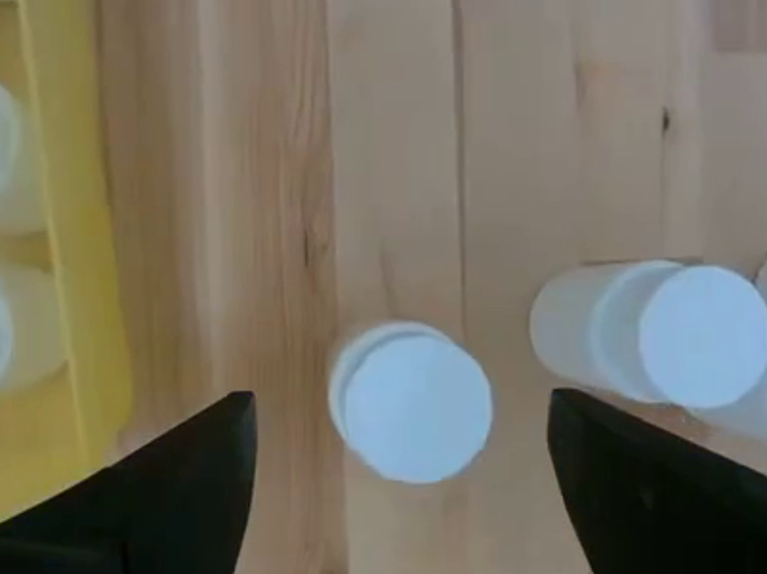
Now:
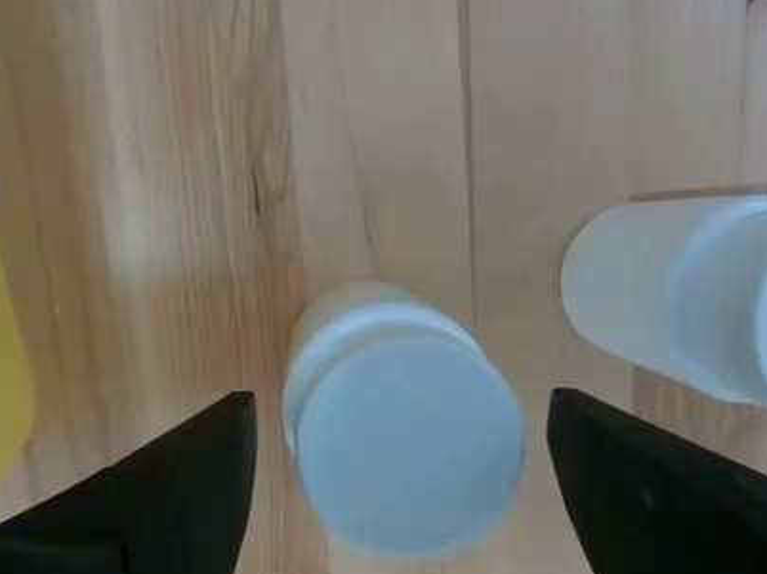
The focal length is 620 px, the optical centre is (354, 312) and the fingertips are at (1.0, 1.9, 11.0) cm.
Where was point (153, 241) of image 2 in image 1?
[228, 280]
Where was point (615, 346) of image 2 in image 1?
[565, 368]
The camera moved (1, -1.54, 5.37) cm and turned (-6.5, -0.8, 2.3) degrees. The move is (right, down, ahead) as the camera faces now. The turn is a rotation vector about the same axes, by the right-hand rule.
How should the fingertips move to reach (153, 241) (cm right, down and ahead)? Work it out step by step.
Match in image 1: (228, 280)
Lens distortion: small
Corrected for the turn = (228, 280) rotated by (6.5, 0.8, -2.3) degrees = (233, 214)
Parallax in x = 233 − 153 = 80 px
Pixels from centre = 233 − 354 = -121 px
Depth = (focal length × move right − pixels from centre × move ahead) / parallax = (620 × 1 − (-121) × 5.37) / 80 = (620 − (-649.77)) / 80 = 1269.77 / 80 = 15.9 cm
Right of the camera = (x − centre x) × depth / focal length = (153 − 354) × 15.9 / 620 = -5.2 cm
Down from the camera = (y − centre y) × depth / focal length = (241 − 312) × 15.9 / 620 = -1.8 cm
Offset = (right, down, depth) − fingertips = (-5.2, -1.8, 15.9) − (1.0, 1.9, 11.0) = (-6.2, -3.7, 4.9) cm
Is that point where the fingertips would close? no
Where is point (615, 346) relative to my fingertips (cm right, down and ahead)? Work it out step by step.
Match in image 1: (565, 368)
Lens distortion: small
Corrected for the turn = (565, 368) rotated by (6.5, 0.8, -2.3) degrees = (575, 289)
Parallax in y = 289 − 346 = -57 px
Pixels from centre = 289 − 312 = -23 px
Depth = (focal length × move down − pixels from centre × move ahead) / parallax = (620 × (-1.54) − (-23) × 5.37) / (-57) = (-954.8 − (-123.51)) / (-57) = -831.29 / (-57) = 14.6 cm
Right of the camera = (x − centre x) × depth / focal length = (615 − 354) × 14.6 / 620 = 6.1 cm
Down from the camera = (y − centre y) × depth / focal length = (346 − 312) × 14.6 / 620 = 0.8 cm
Offset = (right, down, depth) − fingertips = (6.1, 0.8, 14.6) − (1.0, 1.9, 11.0) = (5.1, -1.1, 3.6) cm
Is that point where the fingertips would close? no
